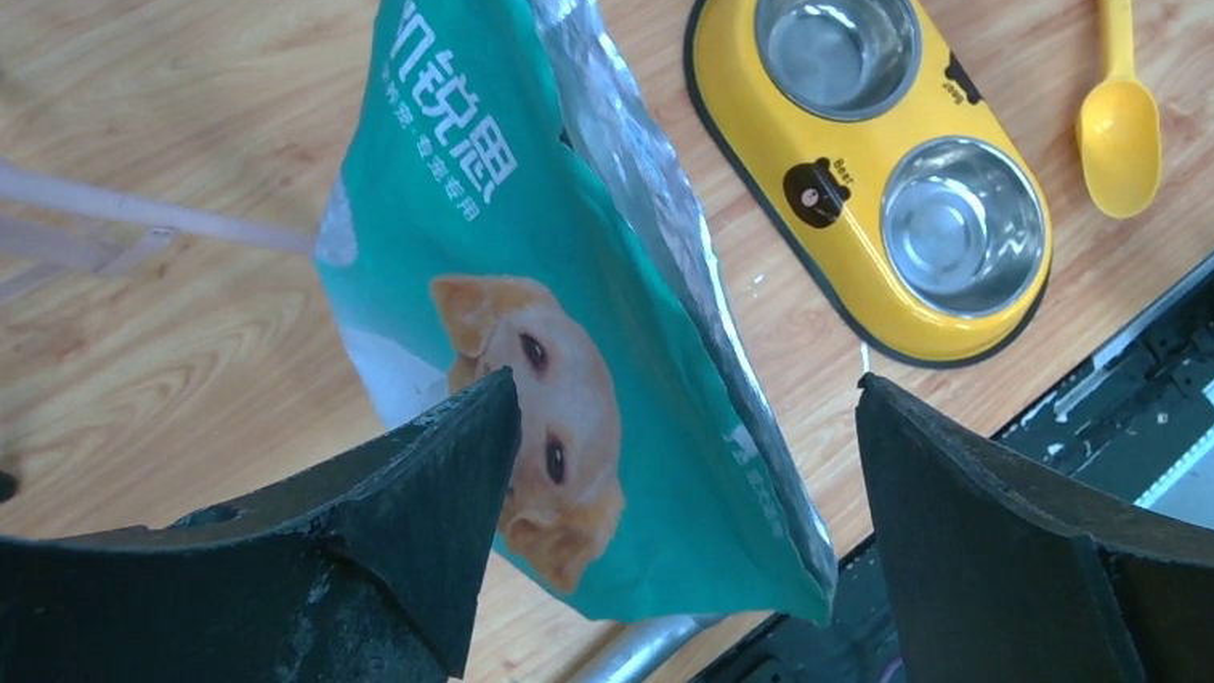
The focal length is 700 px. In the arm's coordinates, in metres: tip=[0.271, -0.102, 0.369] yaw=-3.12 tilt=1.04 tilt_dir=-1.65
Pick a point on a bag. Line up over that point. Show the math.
Bag: at (517, 257)
Spot straight below the gripper: (678, 386)
Error right in the image ≈ -0.041 m
Error up in the image ≈ 0.039 m
Image right, in the arm's axes = (cos(yaw), sin(yaw)) = (cos(-3.12), sin(-3.12)) = (-1.000, -0.022)
Image up, in the arm's axes = (-sin(yaw), cos(yaw)) = (0.022, -1.000)
Move = error right · image right + error up · image up = -0.041 · (-1.000, -0.022) + 0.039 · (0.022, -1.000) = (0.042, -0.038) m
Goal = tip + move = (0.271, -0.102) + (0.042, -0.038) = (0.313, -0.140) m
Length of the move = √(0.042² + (-0.038)²) = 0.057 m
Lined up already (within 0.02 m)? 0.057 ≥ 0.02, so no
